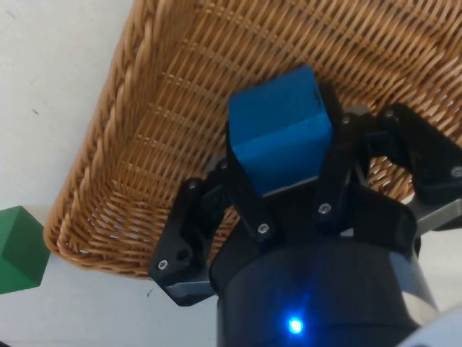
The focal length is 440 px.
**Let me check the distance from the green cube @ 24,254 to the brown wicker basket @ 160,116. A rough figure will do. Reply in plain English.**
Straight line: 0.18 metres.

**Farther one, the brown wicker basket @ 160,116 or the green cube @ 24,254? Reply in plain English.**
The green cube, I'd say.

